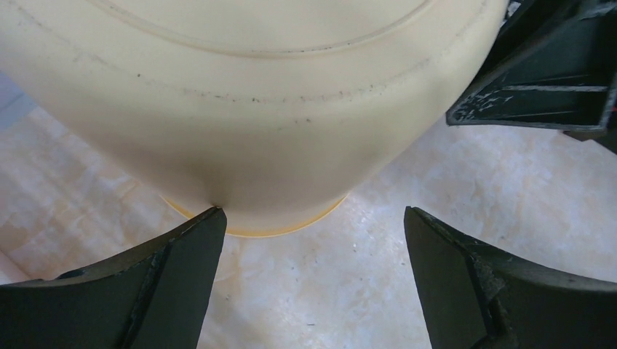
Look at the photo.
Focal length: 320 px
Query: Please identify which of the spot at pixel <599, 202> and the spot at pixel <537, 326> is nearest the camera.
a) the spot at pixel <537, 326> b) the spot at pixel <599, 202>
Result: a
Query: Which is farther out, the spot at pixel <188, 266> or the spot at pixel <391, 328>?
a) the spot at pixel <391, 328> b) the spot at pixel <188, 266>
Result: a
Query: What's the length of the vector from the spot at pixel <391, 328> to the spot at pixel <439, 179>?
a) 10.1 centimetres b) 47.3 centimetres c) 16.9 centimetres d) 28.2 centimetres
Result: c
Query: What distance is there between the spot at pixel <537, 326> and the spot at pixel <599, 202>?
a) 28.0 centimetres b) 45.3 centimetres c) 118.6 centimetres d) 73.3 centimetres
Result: b
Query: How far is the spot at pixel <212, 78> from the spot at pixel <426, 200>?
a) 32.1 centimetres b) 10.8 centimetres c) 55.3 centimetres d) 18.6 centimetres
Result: a
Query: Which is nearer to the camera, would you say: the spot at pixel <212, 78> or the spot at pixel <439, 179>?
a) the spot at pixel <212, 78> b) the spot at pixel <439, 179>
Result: a
